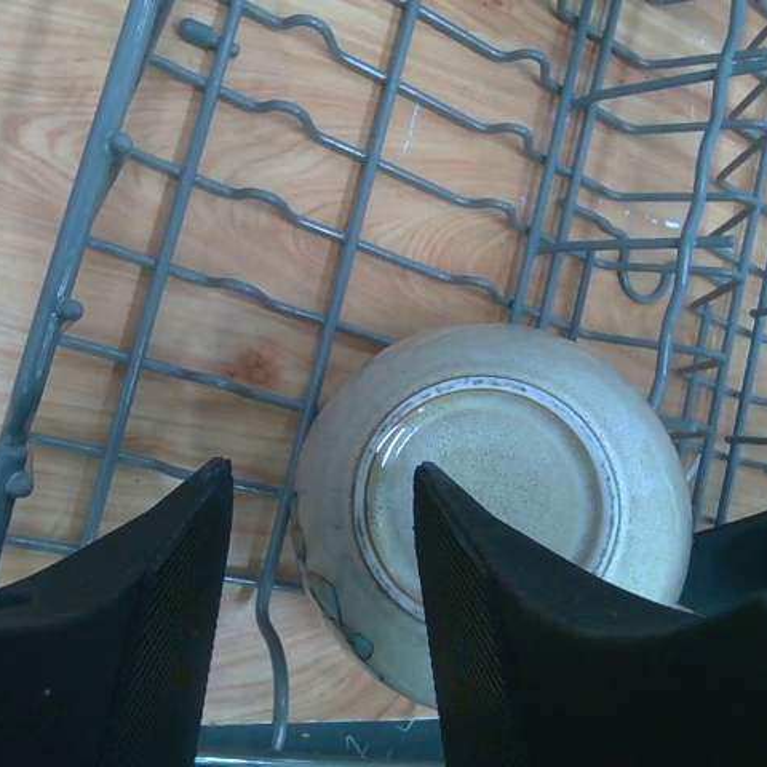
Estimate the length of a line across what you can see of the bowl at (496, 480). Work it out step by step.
Real size ≈ 9.4 cm
Edge pixels: (304, 574), (658, 419)
Size in pixels = √((658 - 304)² + (574 - 419)²) = 386 px
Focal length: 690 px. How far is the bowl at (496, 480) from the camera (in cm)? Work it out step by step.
Depth = focal length × real size / size in pixels = 690 × 9.4 / 386 = 16.8 cm
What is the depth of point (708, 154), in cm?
29.2
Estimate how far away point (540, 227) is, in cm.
25.9
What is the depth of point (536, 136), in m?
0.265
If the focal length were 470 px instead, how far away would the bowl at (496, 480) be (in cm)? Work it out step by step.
Depth = focal length × real size / size in pixels = 470 × 9.4 / 386 = 11.4 cm
